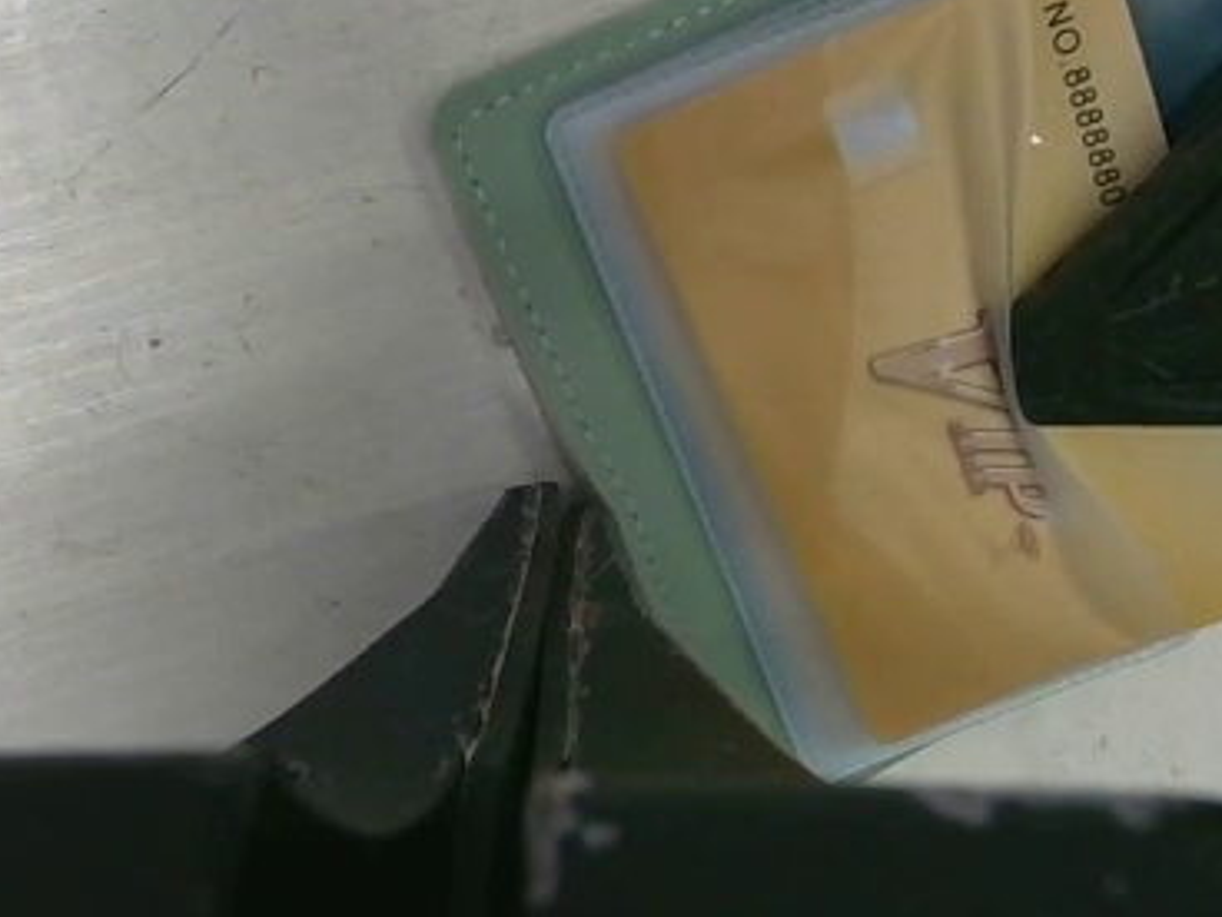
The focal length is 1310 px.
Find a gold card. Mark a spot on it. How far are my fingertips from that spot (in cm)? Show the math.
Where the fingertips would meet: pixel (560, 527), depth ≈ 14.9 cm
Gold card: pixel (851, 204), depth ≈ 14.0 cm
Ahead = object depth - fingertip depth = 14.0 - 14.9 = -0.9 cm
Right of the fingertips ≈ 3.1 cm
Down from the fingertips ≈ -3.6 cm
Total distance = sqrt(ahead^2 + right^2 + down^2) = sqrt((-0.9)^2 + 3.1^2 + (-3.6)^2) = 4.8 cm
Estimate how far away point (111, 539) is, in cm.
13.9
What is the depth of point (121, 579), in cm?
14.0
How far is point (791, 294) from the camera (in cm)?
14.2
